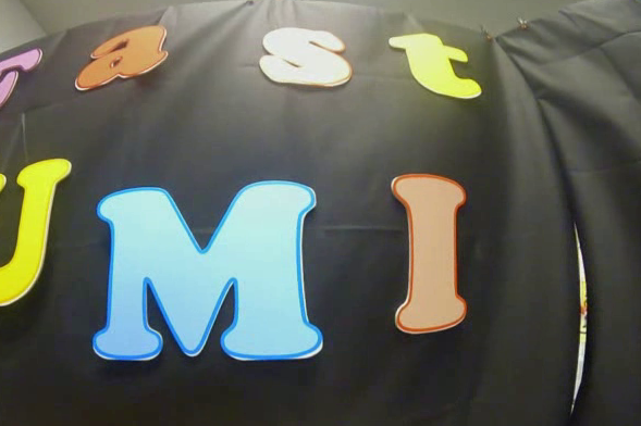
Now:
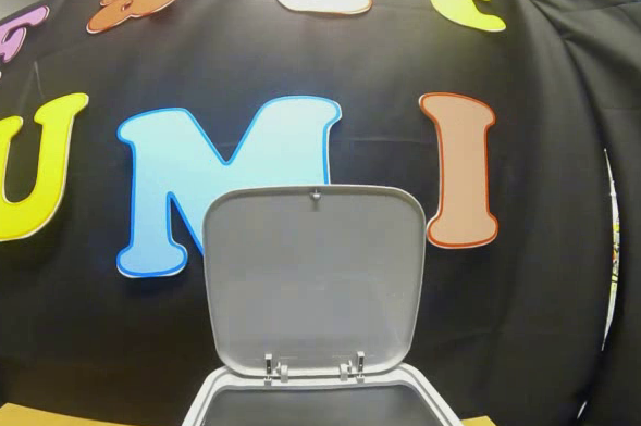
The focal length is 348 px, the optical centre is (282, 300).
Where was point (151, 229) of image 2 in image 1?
[128, 313]
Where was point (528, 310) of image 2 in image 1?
[496, 382]
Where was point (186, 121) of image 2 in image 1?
[165, 203]
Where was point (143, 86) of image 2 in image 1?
[125, 159]
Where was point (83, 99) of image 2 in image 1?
[66, 166]
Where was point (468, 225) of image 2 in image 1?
[436, 309]
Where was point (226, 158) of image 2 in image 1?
[203, 246]
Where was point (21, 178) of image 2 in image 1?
[1, 243]
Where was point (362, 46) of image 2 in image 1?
[340, 122]
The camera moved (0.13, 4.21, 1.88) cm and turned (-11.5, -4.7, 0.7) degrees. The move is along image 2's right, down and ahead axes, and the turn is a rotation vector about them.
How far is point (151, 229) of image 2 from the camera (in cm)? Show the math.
Match in image 1: (128, 313)
Lens distortion: too large to triangulate
Estimated depth ≈ 48.6 cm
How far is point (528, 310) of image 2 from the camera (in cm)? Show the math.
Match in image 1: (496, 382)
Lens distortion: too large to triangulate
Estimated depth ≈ 53.4 cm
